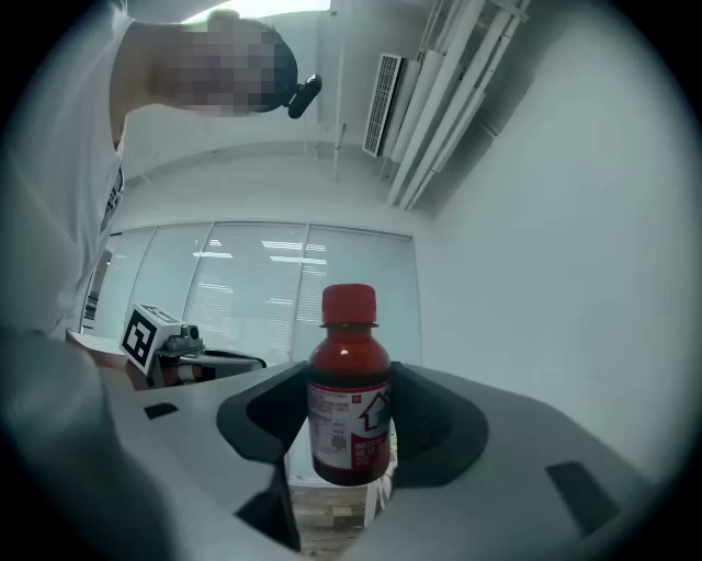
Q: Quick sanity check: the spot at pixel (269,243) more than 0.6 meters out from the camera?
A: Yes.
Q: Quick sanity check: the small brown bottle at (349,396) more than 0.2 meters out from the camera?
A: No.
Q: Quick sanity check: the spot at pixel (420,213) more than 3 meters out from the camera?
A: No.
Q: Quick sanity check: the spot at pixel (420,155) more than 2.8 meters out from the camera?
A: No.
